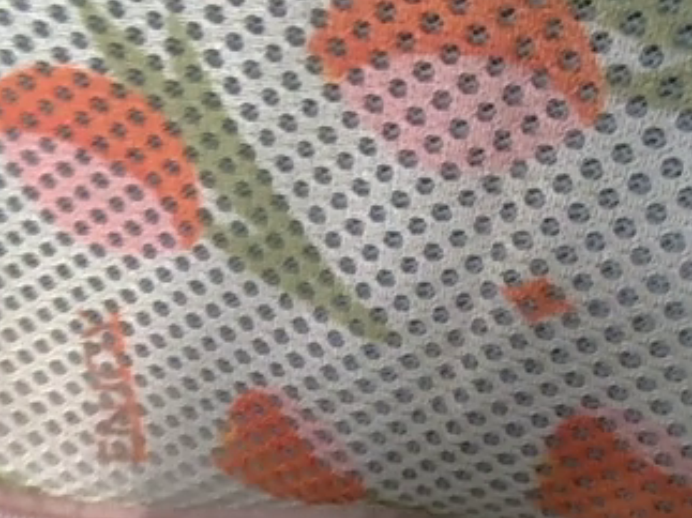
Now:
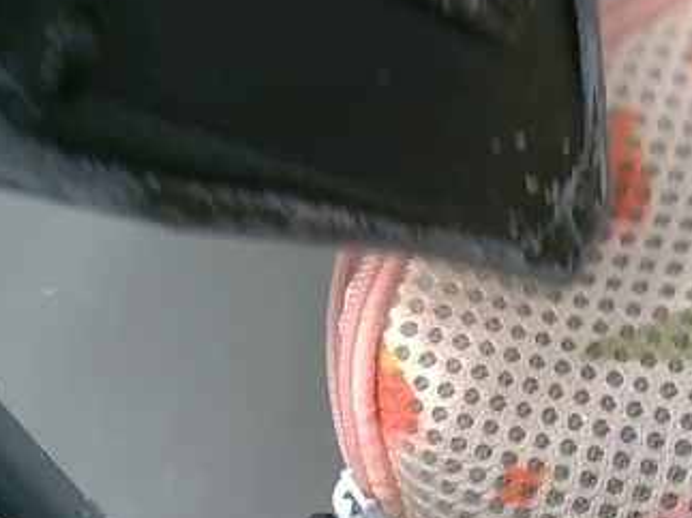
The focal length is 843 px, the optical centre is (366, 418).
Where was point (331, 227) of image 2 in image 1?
moved
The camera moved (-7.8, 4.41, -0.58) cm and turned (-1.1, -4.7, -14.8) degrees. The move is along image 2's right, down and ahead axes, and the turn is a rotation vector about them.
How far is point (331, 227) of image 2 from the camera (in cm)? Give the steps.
Match in image 1: it moved, so can't triangulate
Estimated depth ≈ 7.6 cm
